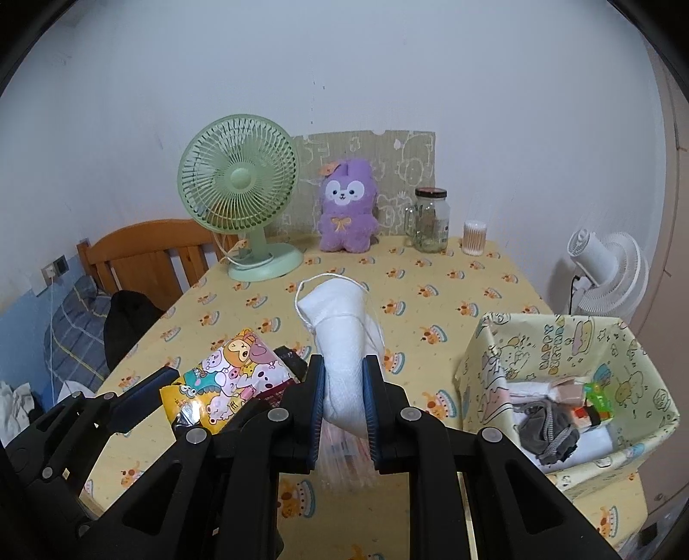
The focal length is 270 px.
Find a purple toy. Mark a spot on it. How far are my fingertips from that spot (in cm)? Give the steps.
Where the fingertips would meet: pixel (344, 369), depth ~ 12.9 cm
Purple toy: pixel (348, 224), depth ~ 56.4 cm
Forward = object depth - fingertip depth = 56.4 - 12.9 = 43.5 cm
Right of the fingertips ~ 1.1 cm
Down from the fingertips ~ -19.3 cm
Distance = sqrt(forward**2 + right**2 + down**2) = sqrt(43.5**2 + 1.1**2 + (-19.3)**2) = 47.6 cm
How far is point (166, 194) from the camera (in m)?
0.667
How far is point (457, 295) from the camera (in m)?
0.410
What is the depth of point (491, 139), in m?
0.505
